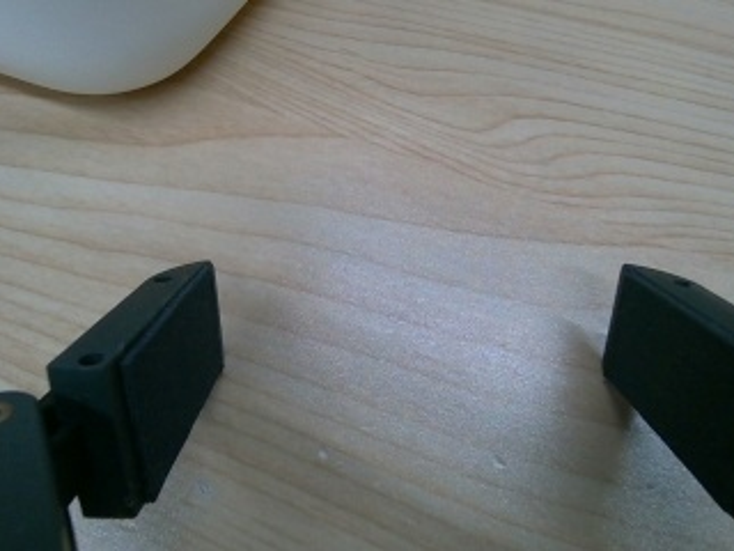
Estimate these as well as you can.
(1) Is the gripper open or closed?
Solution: The gripper is open.
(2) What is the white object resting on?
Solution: A light wood-grain surface.
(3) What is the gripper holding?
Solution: Nothing.
(4) Which one is more in the foreground, pixel (x=391, y=343) or pixel (x=682, y=455)?
Solution: Pixel (x=682, y=455)
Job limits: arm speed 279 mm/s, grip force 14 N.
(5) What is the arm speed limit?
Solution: 279 mm/s
